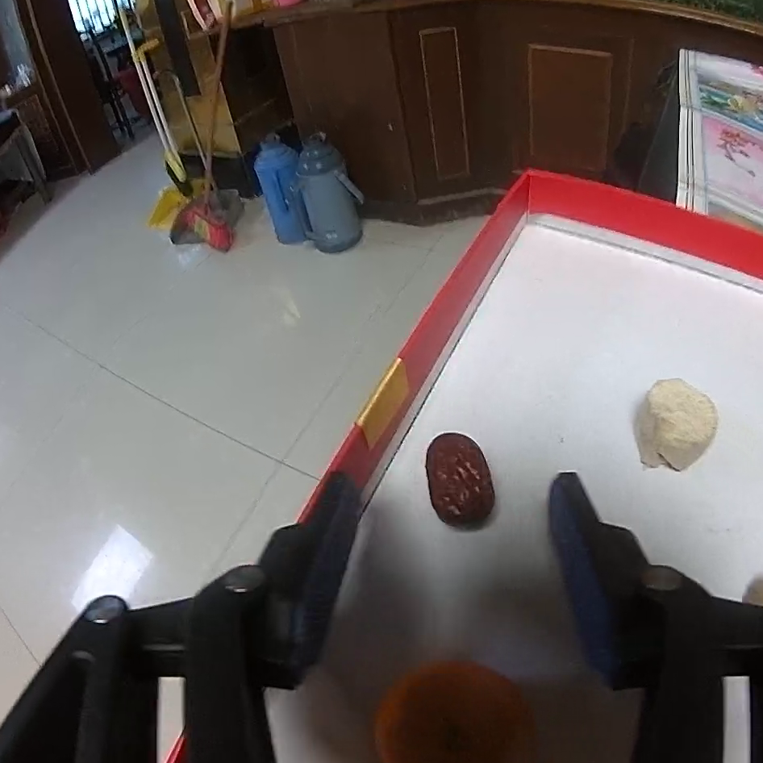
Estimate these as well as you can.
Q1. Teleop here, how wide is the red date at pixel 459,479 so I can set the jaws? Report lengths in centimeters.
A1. 1.7 cm

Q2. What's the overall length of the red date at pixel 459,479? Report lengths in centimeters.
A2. 2.8 cm end to end.

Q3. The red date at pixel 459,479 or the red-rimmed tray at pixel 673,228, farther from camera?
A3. The red-rimmed tray is deeper.

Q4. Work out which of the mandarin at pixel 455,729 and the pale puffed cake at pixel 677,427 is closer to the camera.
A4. The mandarin is closer.

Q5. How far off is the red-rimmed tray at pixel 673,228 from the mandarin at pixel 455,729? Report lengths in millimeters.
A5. Roughly 198 mm in a straight line.

